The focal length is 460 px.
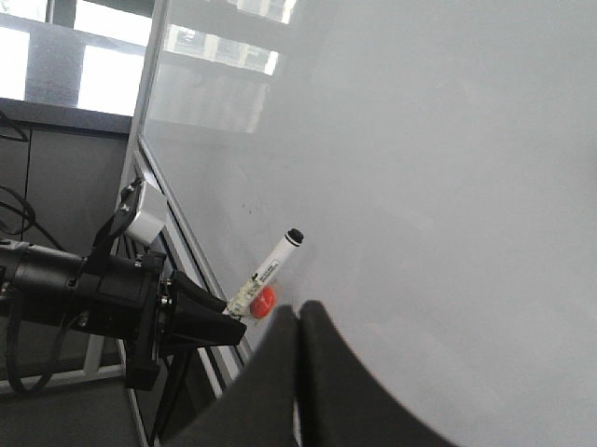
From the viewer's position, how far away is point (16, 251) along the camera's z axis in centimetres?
32.6

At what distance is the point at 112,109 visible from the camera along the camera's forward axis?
95.0cm

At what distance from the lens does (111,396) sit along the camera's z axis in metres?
1.375

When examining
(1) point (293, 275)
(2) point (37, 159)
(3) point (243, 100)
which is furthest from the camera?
(2) point (37, 159)

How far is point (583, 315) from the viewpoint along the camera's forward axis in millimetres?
224

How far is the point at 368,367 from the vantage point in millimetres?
346

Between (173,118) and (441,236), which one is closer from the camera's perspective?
(441,236)

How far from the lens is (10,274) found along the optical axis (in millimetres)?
316

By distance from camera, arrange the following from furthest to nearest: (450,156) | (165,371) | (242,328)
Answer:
(165,371) → (242,328) → (450,156)

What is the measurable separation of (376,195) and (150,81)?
68.5cm

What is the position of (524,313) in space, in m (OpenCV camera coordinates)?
(0.120, 0.054, 0.248)

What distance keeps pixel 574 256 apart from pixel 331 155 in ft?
0.706

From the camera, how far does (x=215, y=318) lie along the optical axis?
376 mm

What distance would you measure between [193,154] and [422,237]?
458mm

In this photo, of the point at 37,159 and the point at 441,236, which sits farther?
the point at 37,159

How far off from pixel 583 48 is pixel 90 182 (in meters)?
0.991

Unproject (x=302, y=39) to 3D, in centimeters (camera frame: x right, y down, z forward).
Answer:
(0.0, -17.0, 44.7)

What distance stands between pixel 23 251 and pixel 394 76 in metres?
0.296

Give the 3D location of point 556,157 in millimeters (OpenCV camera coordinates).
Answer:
(131, -29, 237)

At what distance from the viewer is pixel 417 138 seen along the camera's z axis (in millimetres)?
316

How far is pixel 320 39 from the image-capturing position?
0.422 m

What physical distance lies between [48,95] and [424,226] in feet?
2.834

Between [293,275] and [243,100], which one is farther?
[243,100]
